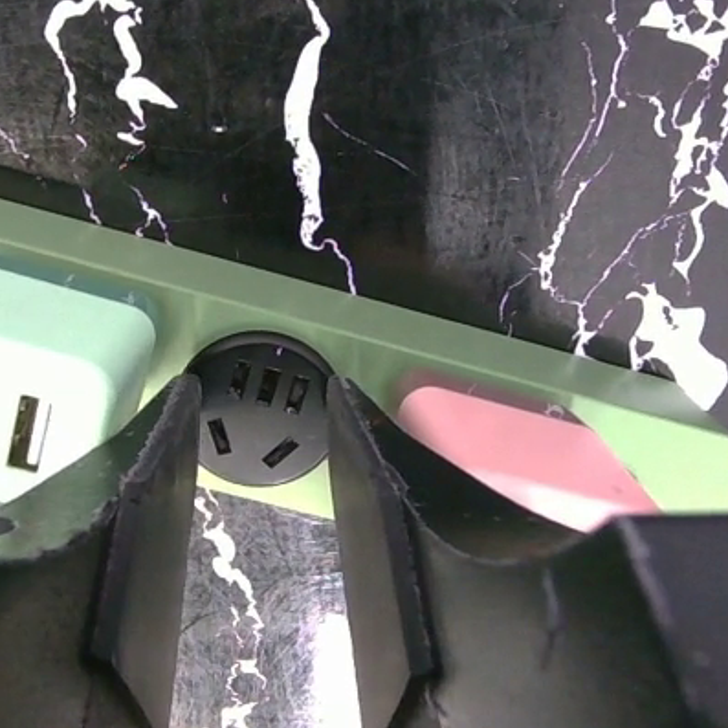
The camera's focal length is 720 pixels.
1. From the camera's view, which of left or right makes the statement 'the pink plug @ (508,448) lies to the ___ of the strip @ (279,299)' true?
Right.
2. Which direction, right or left, should a viewer glance to move from the mint-green adapter @ (6,376) over to the strip @ (279,299) in this picture?
Right.
3. Putting the pink plug @ (508,448) and the mint-green adapter @ (6,376) in a lunchbox without changing their sideways order in the image, on which side does the mint-green adapter @ (6,376) end up: left or right?
Left.
